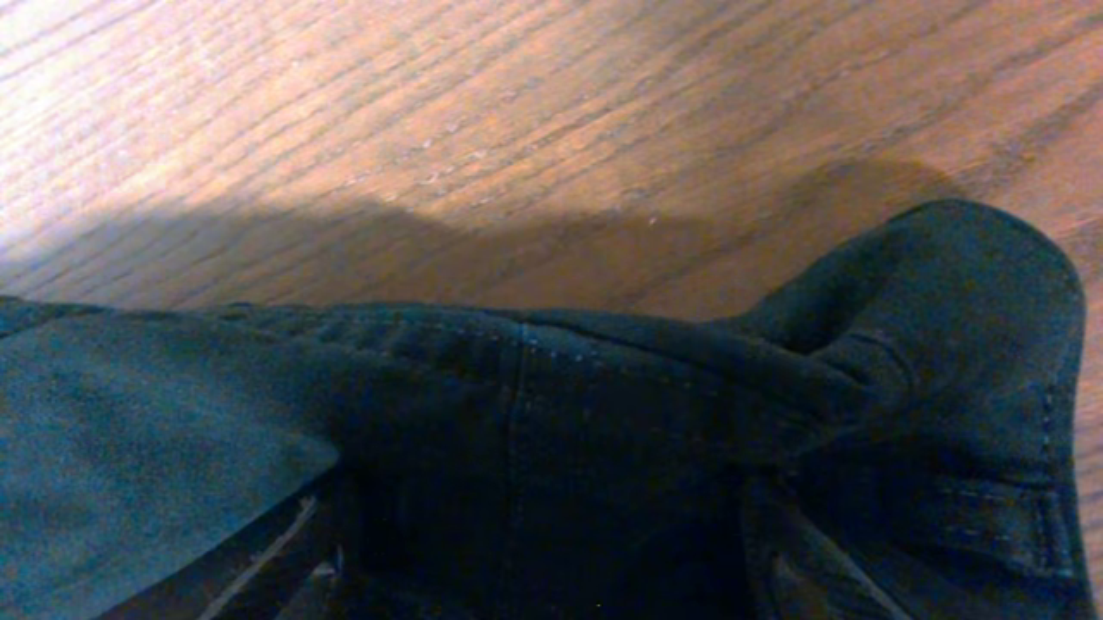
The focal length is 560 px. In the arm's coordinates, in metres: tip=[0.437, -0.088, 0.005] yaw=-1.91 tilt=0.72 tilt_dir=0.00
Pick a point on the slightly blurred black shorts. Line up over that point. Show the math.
Slightly blurred black shorts: at (602, 465)
Where the gripper would land: (556, 508)
Gap right in the picture ≈ 0.009 m
Gap up in the picture ≈ 0.007 m
Picture right, in the arm's axes = (cos(yaw), sin(yaw)) = (cos(-1.91), sin(-1.91)) = (-0.333, -0.943)
Picture up, in the arm's axes = (-sin(yaw), cos(yaw)) = (0.943, -0.333)
Move = gap right × picture right + gap up × picture up = 0.009 × (-0.333, -0.943) + 0.007 × (0.943, -0.333) = (0.004, -0.011) m
Goal = tip + move = (0.437, -0.088) + (0.004, -0.011) = (0.441, -0.099) m
Distance to move = √(0.004² + (-0.011)²) = 0.012 m
Already lined up (within 0.02 m)? 0.012 < 0.02, so yes
